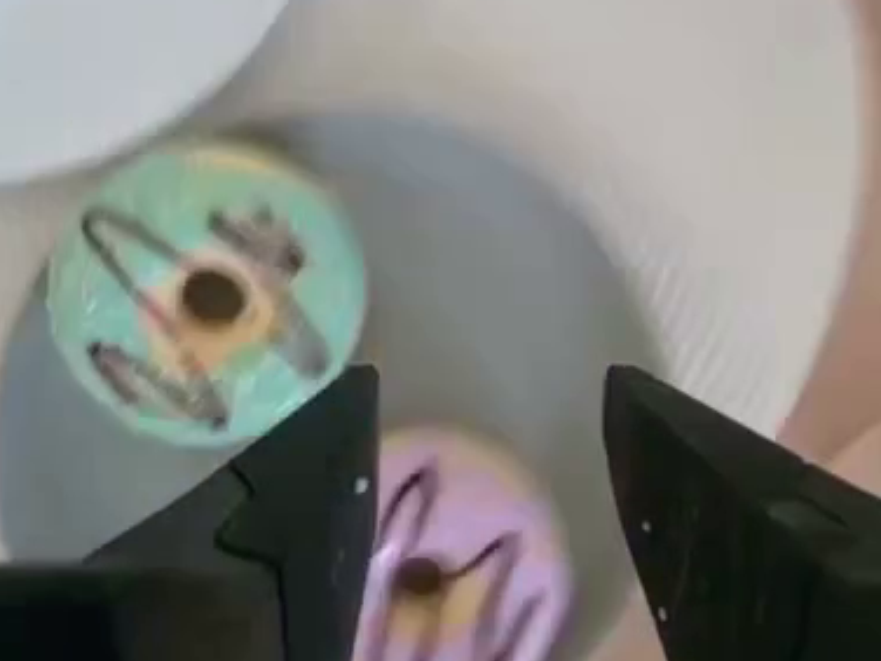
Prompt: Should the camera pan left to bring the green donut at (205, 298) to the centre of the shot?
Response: yes

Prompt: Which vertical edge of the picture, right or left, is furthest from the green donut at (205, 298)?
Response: right

